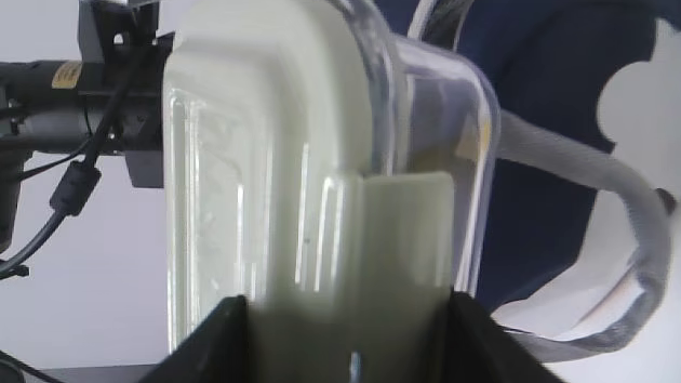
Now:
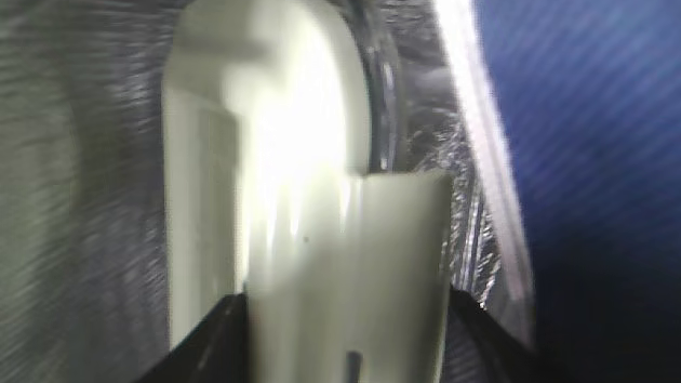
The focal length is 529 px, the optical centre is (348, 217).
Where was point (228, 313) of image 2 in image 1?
on the gripper
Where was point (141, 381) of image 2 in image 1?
on the gripper
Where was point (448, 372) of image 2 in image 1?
on the gripper
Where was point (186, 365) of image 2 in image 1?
on the gripper
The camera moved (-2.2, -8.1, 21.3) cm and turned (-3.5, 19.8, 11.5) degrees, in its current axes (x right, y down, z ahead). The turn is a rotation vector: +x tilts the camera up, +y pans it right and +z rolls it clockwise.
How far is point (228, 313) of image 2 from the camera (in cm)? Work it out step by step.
Match in image 1: it moves with the camera, so can't triangulate
Depth by eye ~ 10.5 cm
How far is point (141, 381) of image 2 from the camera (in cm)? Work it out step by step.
Match in image 1: it moves with the camera, so can't triangulate
Depth by eye ~ 8.2 cm
